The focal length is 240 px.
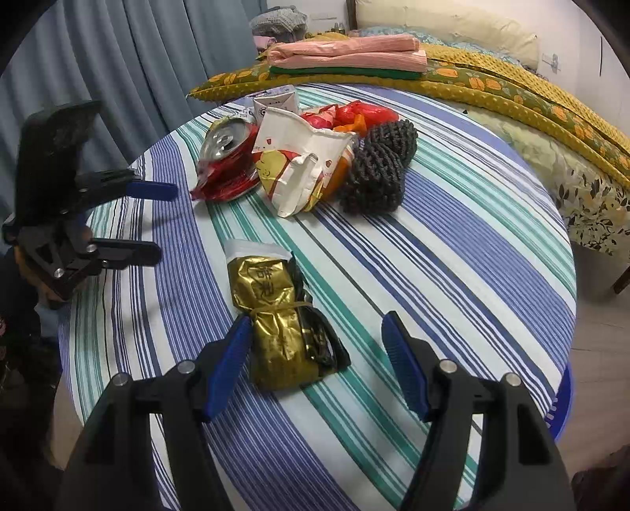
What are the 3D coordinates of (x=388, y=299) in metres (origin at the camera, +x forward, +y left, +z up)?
(0.145, -0.046, -0.025)

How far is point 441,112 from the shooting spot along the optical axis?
302mm

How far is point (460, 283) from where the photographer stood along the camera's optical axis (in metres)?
0.142

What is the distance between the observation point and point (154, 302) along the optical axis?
0.163 meters

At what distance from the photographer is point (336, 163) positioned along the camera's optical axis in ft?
0.590

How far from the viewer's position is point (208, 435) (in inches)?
4.17

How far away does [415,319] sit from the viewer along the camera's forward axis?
0.442 feet

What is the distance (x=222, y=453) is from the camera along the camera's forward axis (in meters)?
0.099

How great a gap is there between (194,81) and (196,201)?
1.618 metres

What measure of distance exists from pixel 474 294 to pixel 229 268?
156 mm

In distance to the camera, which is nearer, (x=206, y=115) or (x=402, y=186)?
(x=402, y=186)

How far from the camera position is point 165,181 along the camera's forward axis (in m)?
0.271

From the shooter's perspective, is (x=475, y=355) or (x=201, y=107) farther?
(x=201, y=107)

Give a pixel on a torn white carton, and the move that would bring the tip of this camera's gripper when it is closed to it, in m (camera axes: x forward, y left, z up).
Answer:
(303, 165), offset (0.050, 0.010, 0.110)

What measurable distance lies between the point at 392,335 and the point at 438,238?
99 mm

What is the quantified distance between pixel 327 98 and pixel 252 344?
1.371ft

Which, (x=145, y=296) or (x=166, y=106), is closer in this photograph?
(x=145, y=296)

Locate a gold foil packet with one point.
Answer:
(275, 318)

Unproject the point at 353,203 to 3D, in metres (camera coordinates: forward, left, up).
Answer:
(0.176, -0.028, 0.042)
